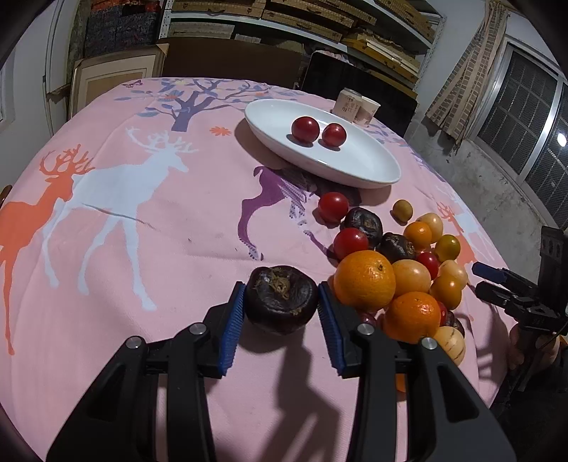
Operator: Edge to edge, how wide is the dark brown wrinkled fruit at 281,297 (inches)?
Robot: 1.5in
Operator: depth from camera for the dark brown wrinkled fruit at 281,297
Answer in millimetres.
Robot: 106mm
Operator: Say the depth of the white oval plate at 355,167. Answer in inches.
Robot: 12.1in
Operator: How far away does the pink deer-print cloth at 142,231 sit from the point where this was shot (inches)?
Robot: 5.5in
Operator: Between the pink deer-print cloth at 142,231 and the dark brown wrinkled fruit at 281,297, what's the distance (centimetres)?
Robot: 11.4cm
